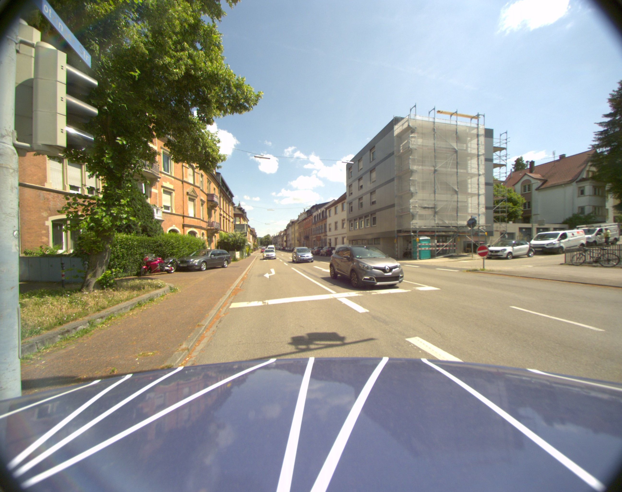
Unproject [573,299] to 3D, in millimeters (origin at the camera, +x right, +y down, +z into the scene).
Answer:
(7271, 1429, 6078)

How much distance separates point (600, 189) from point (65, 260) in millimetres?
60831

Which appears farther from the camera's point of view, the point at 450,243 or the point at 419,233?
the point at 419,233

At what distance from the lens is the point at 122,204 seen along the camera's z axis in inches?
257

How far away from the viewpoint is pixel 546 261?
649 inches

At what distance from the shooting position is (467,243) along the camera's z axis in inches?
952

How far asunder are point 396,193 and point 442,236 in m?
7.26

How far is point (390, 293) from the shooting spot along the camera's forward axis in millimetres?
7433

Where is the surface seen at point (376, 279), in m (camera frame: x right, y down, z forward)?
(2.33, 1.14, 7.90)

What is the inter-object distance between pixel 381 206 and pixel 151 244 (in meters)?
22.0

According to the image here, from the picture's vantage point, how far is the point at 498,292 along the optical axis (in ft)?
23.7

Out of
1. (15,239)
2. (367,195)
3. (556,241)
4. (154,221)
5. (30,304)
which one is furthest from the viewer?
(367,195)

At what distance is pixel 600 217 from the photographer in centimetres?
3347

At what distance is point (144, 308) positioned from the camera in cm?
584

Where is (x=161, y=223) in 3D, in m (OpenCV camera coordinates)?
(-12.05, -2.00, 17.50)

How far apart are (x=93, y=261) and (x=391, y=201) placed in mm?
23368

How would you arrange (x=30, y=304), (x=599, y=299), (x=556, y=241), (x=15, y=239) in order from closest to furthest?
(x=30, y=304) → (x=599, y=299) → (x=15, y=239) → (x=556, y=241)

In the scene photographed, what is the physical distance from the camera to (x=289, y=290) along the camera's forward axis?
8.55 m

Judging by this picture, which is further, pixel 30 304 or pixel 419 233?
pixel 419 233

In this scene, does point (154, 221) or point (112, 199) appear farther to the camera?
point (154, 221)

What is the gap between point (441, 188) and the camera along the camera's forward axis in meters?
21.0

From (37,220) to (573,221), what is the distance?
53095mm

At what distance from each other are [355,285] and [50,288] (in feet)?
41.9
